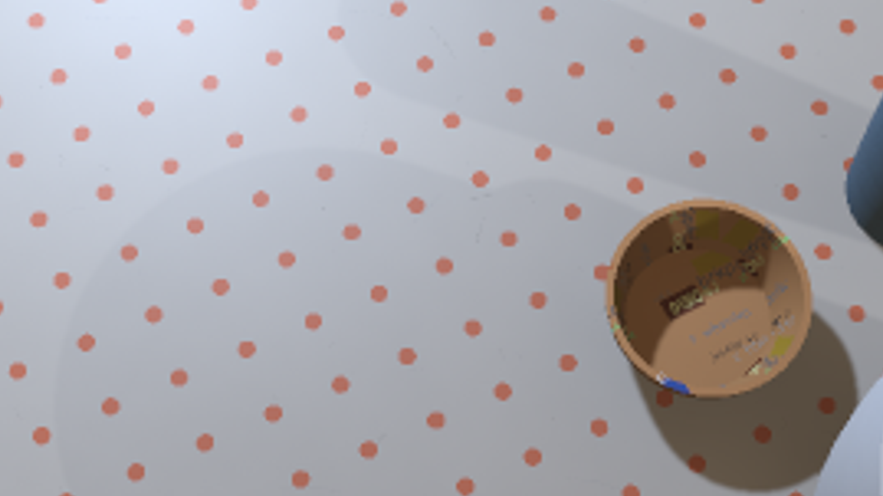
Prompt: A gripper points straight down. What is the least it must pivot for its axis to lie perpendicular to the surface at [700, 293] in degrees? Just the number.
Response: 0

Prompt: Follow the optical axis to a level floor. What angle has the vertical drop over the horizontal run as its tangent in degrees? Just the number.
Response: 70

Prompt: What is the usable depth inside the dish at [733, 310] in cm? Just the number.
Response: 2.7

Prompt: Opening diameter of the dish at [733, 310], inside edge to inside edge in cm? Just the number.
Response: 6.7

